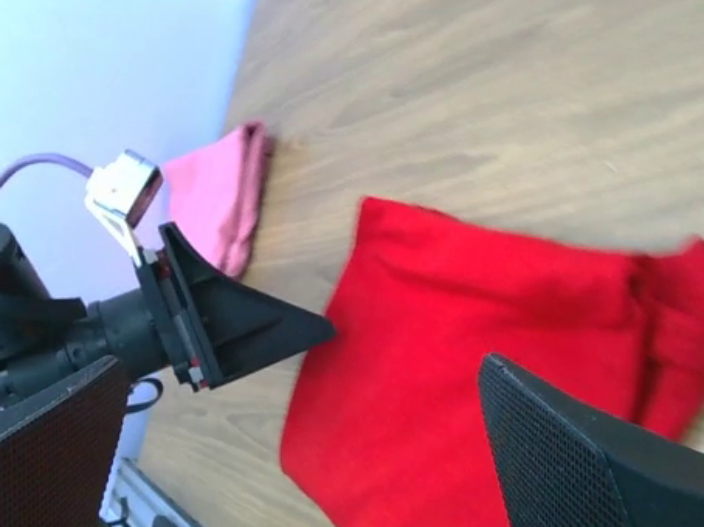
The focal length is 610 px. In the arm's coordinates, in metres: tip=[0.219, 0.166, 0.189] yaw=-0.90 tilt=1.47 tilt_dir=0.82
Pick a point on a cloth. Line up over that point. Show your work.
Cloth: at (631, 332)
Going straight down, the gripper lands at: (687, 462)
Gap right in the picture ≈ 0.002 m
Gap up in the picture ≈ 0.051 m
Picture right, in the arm's axes = (cos(yaw), sin(yaw)) = (cos(-0.90), sin(-0.90)) = (0.622, -0.783)
Picture up, in the arm's axes = (-sin(yaw), cos(yaw)) = (0.783, 0.622)
Move = gap right × picture right + gap up × picture up = 0.002 × (0.622, -0.783) + 0.051 × (0.783, 0.622) = (0.041, 0.030) m
Goal = tip + move = (0.219, 0.166) + (0.041, 0.030) = (0.260, 0.196) m
Distance to move = √(0.041² + 0.030²) = 0.051 m
Lined up before moving (within 0.02 m)? 0.051 ≥ 0.02, so no
